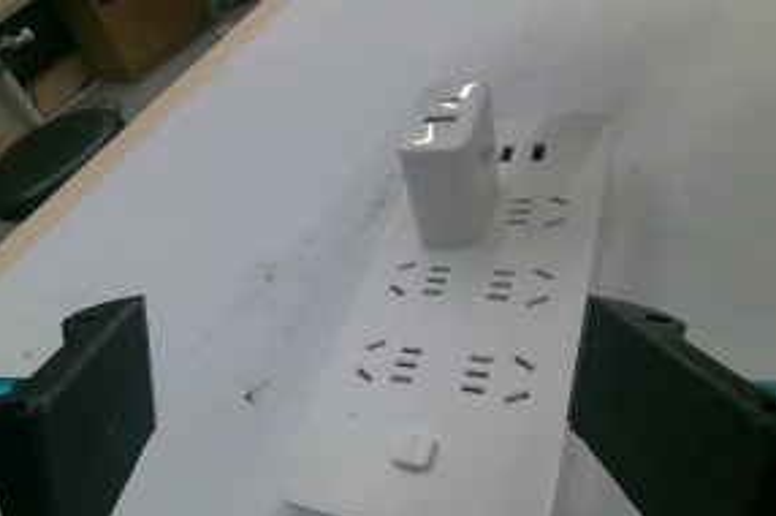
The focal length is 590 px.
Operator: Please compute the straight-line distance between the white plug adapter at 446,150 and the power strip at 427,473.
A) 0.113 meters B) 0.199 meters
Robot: A)
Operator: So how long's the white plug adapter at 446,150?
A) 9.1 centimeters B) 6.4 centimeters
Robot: B)
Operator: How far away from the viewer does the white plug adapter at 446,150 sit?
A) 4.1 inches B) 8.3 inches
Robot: B)
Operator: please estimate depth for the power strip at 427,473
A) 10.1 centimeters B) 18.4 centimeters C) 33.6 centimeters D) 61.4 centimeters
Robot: B)
